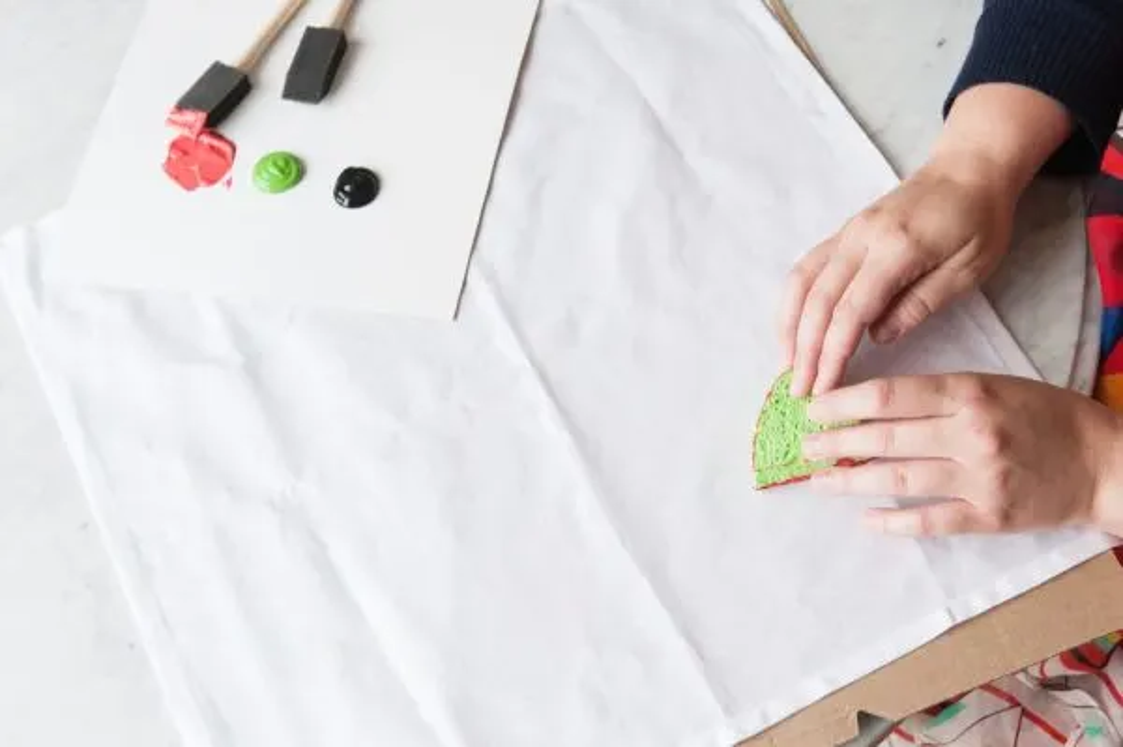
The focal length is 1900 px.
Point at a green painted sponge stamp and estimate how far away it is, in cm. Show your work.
Position in the image: (785, 439)
Edges: (785, 483), (787, 371)
Apparent size = √((787 − 785)² + (483 − 371)²) = 112 px
Real size ≈ 5.5 cm
Depth = focal length × real size ÷ apparent size = 1900 × 5.5 ÷ 112 = 93.3 cm
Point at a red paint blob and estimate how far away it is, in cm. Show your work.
Position in the image: (197, 152)
Edges: (180, 109), (212, 186)
Apparent size = √((212 − 180)² + (186 − 109)²) = 83 px
Real size ≈ 4.5 cm
Depth = focal length × real size ÷ apparent size = 1900 × 4.5 ÷ 83 = 103.0 cm
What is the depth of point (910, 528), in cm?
90.2
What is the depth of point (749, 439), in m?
0.941
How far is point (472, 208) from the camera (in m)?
1.018
